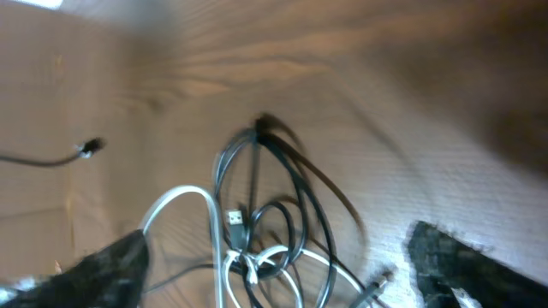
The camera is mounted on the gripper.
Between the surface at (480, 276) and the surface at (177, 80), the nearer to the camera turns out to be the surface at (480, 276).
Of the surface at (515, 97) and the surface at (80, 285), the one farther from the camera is the surface at (515, 97).
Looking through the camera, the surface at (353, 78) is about 0.17 m away.
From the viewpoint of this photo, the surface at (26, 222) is 0.82 m away.
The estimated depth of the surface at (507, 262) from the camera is 0.12 m.
